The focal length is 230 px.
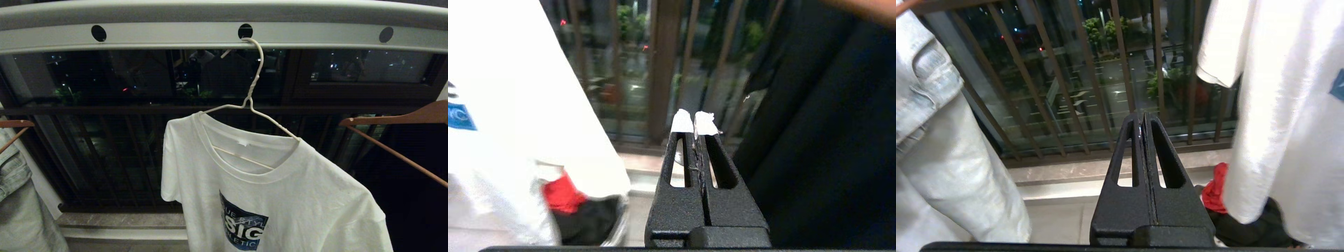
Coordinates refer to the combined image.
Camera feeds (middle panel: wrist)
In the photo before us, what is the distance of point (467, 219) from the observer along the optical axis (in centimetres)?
107.8

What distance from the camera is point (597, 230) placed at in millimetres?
782

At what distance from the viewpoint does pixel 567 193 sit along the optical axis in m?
0.809

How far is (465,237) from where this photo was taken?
1.029 meters

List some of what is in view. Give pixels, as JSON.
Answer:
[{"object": "dark garment", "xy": [815, 139]}]

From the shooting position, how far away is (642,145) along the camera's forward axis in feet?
4.036
